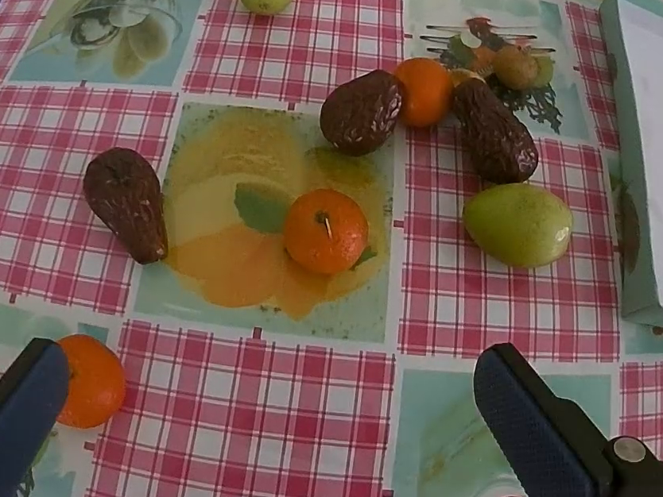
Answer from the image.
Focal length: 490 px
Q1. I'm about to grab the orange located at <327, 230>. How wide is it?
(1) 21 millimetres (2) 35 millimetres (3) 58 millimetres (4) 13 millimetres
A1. 2

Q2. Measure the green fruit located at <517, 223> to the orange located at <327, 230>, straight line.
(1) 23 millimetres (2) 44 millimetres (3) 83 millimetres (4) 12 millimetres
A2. 3

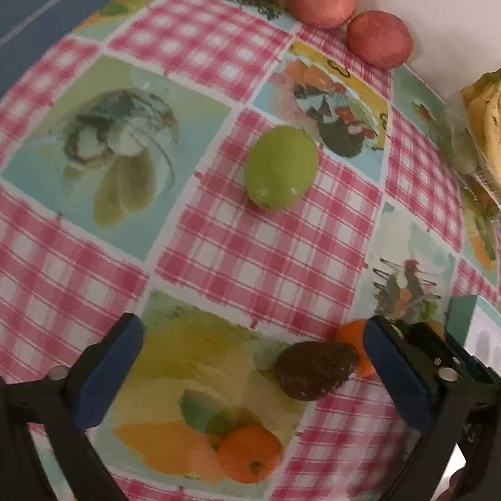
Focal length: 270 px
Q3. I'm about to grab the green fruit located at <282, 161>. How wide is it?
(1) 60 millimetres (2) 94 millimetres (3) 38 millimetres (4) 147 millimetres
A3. 3

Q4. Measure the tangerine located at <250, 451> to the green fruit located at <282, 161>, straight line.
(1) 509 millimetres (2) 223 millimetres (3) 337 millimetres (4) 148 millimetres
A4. 4

